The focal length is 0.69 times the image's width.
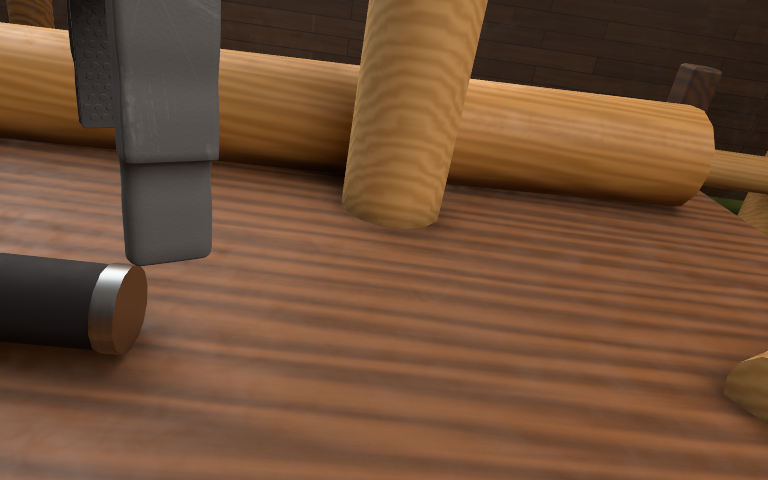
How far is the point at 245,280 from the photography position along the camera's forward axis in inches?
22.84

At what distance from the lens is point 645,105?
0.931 metres

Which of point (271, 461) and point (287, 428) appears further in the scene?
point (287, 428)

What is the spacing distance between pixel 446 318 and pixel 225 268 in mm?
248

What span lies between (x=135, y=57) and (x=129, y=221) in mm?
40

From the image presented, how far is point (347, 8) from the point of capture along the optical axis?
2.438m

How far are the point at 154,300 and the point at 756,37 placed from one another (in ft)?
9.880

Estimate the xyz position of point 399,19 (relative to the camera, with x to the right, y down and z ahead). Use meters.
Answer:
(0.018, -0.261, 0.638)

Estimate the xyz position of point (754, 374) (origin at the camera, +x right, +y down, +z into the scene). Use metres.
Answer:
(0.341, 0.124, 0.495)

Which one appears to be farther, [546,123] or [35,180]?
[546,123]

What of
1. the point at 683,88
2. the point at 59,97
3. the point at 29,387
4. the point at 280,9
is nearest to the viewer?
the point at 29,387

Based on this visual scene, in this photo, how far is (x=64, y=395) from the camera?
1.328ft

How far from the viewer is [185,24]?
11.3 cm

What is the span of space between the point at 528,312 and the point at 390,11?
1.270ft

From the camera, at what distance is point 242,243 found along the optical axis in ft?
2.138

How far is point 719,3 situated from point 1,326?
9.816 ft

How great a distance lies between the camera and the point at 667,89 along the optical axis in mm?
2646

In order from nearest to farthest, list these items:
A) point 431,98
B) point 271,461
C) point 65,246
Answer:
point 271,461
point 65,246
point 431,98

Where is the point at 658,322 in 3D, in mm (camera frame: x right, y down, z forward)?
(319, 96, 625)

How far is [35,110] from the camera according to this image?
801 mm

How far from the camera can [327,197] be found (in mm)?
816

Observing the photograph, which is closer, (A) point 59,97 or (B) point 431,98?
(B) point 431,98

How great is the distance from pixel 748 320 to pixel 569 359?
0.291 m
